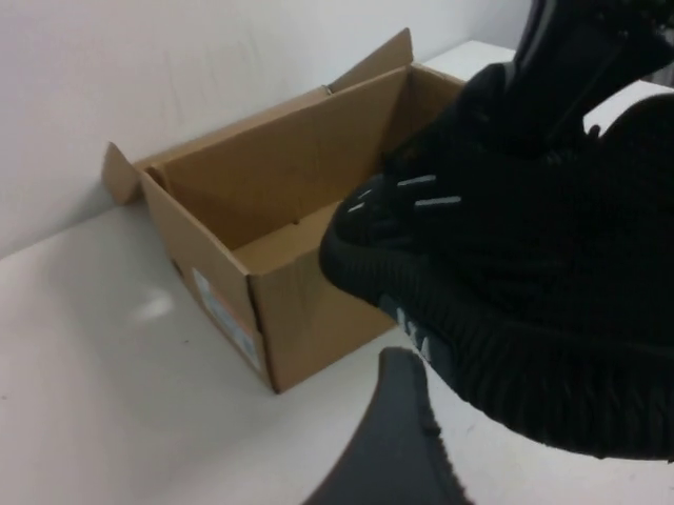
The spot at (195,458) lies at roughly 473 millimetres from the camera.
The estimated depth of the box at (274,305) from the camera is 451 millimetres.
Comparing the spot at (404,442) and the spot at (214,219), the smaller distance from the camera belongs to the spot at (404,442).
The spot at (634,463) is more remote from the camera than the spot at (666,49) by 193 millimetres.
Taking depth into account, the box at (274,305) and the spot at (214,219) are 215 millimetres apart.
